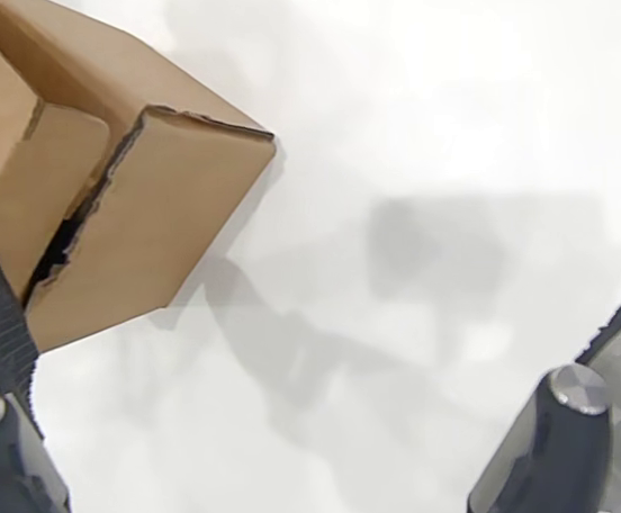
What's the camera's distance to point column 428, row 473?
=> It's about 19.2 cm away.
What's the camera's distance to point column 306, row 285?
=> It's about 19.6 cm away.
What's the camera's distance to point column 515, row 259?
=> It's about 17.2 cm away.
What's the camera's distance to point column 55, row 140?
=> It's about 11.4 cm away.
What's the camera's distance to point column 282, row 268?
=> It's about 19.8 cm away.
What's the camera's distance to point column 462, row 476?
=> It's about 18.8 cm away.
